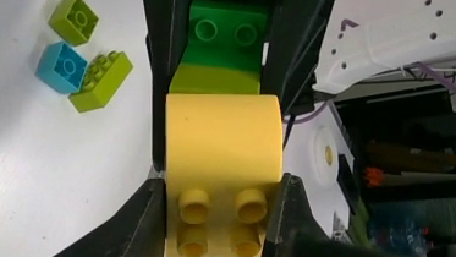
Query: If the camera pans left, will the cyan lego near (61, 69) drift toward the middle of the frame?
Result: yes
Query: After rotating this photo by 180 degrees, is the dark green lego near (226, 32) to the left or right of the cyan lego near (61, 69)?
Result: left
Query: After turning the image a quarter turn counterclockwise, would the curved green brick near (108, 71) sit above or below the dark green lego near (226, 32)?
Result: below
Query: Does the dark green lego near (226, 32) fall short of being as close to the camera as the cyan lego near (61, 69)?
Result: no
